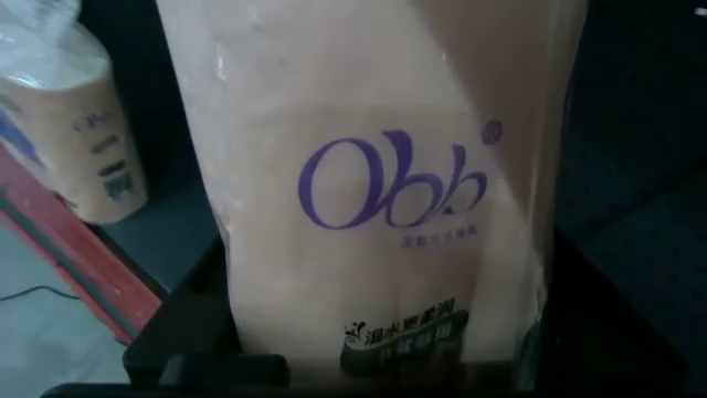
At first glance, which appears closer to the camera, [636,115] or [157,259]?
[636,115]

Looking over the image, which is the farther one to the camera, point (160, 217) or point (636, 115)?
point (160, 217)

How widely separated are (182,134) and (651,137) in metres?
0.448

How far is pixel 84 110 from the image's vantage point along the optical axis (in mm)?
274

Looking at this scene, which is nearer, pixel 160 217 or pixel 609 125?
pixel 609 125

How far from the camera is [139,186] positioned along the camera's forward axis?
387 millimetres

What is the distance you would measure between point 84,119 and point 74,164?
0.186ft

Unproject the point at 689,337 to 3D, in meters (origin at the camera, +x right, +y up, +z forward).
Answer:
(0.344, -0.142, 0.369)

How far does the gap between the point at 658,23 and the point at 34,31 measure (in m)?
0.459

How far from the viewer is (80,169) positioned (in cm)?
32.1

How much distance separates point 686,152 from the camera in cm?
29.9

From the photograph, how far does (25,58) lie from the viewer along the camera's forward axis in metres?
0.258

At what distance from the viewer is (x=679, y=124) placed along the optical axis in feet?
0.960

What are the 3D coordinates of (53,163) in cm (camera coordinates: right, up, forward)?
(-25.5, 3.0, 31.3)

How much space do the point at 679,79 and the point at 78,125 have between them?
46.5 centimetres

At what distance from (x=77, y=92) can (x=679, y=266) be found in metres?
0.533

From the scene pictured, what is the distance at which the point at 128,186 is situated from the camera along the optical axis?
36.9cm

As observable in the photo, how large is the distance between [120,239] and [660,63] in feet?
1.721

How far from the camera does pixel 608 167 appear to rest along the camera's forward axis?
0.334 m

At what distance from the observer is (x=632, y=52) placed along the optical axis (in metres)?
0.287

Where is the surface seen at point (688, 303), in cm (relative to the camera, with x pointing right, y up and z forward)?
(33.0, -10.3, 35.5)
